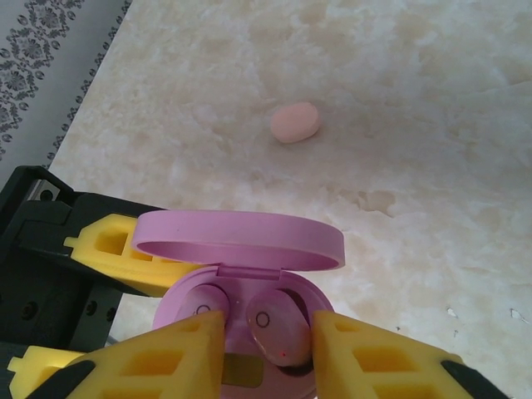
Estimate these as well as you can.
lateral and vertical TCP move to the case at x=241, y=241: left by 7mm; up by 25mm
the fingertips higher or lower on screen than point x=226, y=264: lower
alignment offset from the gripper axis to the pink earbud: right by 4mm; up by 1mm
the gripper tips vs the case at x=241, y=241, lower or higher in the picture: lower
